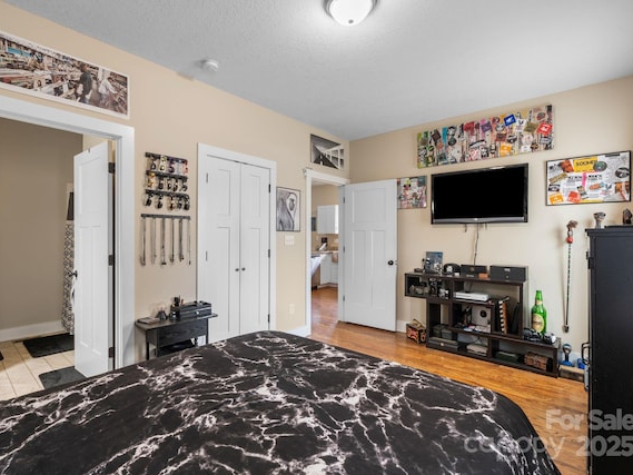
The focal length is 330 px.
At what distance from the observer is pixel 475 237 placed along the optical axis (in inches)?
156

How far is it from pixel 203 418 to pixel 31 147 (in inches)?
187

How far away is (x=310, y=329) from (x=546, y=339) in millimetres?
2612

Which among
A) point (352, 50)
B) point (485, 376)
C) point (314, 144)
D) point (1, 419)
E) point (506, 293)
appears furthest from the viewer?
point (314, 144)

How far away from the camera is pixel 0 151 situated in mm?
3803

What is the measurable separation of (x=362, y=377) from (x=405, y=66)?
2.60 metres

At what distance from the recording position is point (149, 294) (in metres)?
2.72

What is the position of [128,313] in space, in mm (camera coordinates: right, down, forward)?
(-1519, 609, 2571)

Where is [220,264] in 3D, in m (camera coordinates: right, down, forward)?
(-0.99, 0.27, 3.31)

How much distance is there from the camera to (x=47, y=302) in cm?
414

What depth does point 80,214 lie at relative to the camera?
299 centimetres

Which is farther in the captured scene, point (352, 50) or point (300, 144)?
point (300, 144)

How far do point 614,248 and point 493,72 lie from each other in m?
2.13

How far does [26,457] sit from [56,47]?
2571 mm

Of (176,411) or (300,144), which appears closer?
(176,411)

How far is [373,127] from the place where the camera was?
4.45 m

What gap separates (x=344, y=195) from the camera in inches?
196

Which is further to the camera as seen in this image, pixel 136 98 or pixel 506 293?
pixel 506 293

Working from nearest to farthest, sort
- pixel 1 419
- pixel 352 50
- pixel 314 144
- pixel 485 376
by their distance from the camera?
pixel 1 419 → pixel 352 50 → pixel 485 376 → pixel 314 144

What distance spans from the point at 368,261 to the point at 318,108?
7.18 ft

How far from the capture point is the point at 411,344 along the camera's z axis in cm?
403

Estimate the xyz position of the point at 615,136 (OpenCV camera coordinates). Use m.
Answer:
(2.78, -0.94, 3.15)

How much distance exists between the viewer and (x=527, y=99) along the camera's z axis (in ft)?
11.7
